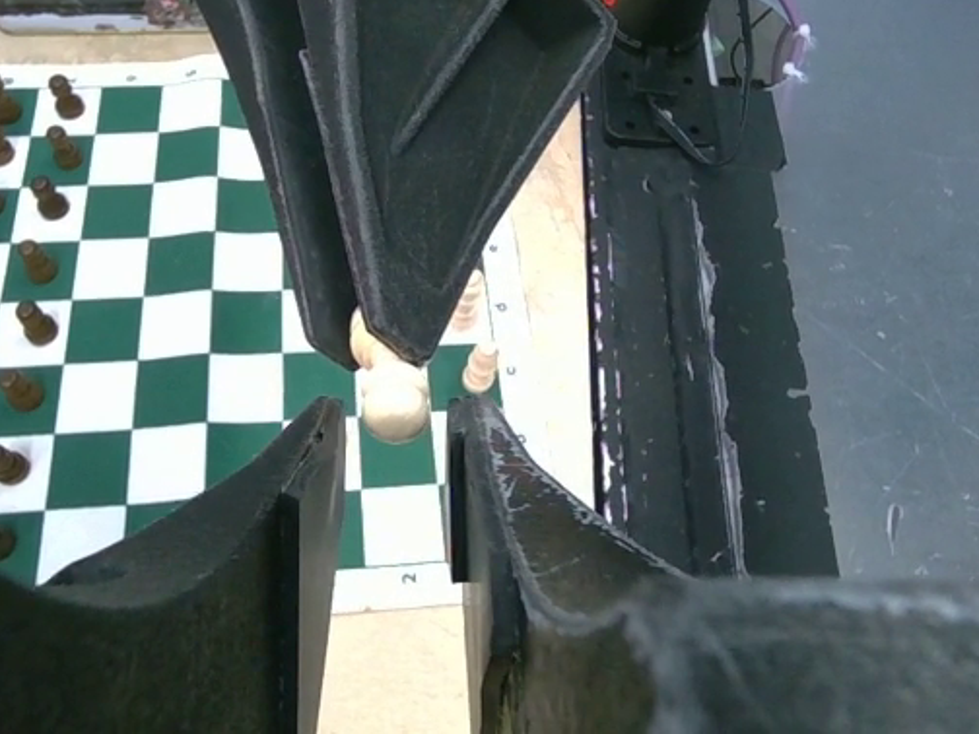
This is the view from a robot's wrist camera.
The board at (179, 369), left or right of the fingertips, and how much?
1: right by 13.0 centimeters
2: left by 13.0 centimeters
2: left by 13.0 centimeters
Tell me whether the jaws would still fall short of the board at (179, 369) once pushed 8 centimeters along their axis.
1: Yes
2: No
1: Yes
